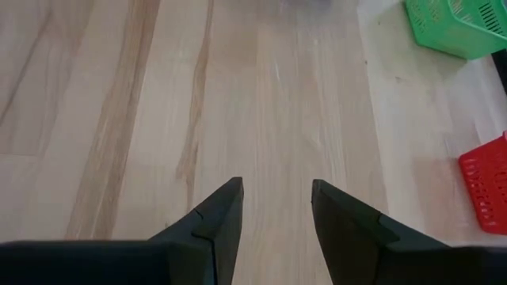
Query: Sharing only one half of the picture, left or right, which half would mostly leave out the green basket at <458, 26>?
Result: Left
Query: Placing a thin print of this photo face down on a lightbox and looking down through the paper, which side would the red basket at <483, 162> appear on: right or left?
Result: Left
